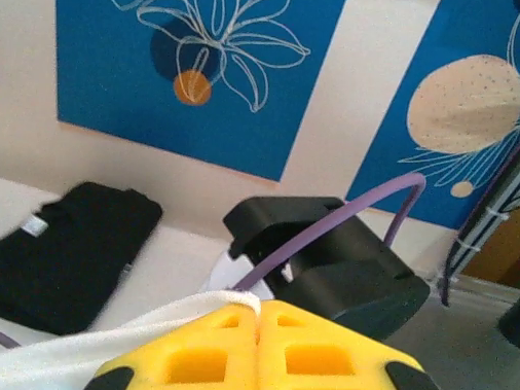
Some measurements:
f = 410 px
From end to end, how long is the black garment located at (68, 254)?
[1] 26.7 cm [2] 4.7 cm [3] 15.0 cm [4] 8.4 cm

[1] 26.7 cm

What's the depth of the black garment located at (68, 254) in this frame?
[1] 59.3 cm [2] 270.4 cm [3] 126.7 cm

[1] 59.3 cm

